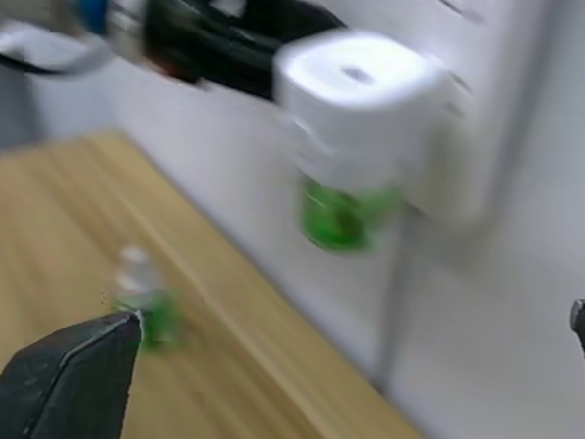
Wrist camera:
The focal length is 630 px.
Operator: How far away from the viewer does pixel <426, 335> sit, in mm? Tell me briefly.
Robot: Maybe 386 millimetres.
Operator: What distance separates pixel <336, 134> from the camera, in mm? Tell me briefly.
Robot: 223 millimetres, roughly.
Operator: Between pixel <445, 280> and pixel <417, 430>, which is at greater depth? Tell me briefly.
Robot: Pixel <417, 430> is farther.
Operator: Between pixel <116, 184> and pixel <341, 209>, which is at greater depth? Tell me briefly.
Robot: Probably pixel <116, 184>.
Operator: Please tell me the depth of pixel <375, 206> as seen from the camera. Give it in mm. Tell me briefly.
Robot: Somewhere near 246 millimetres.
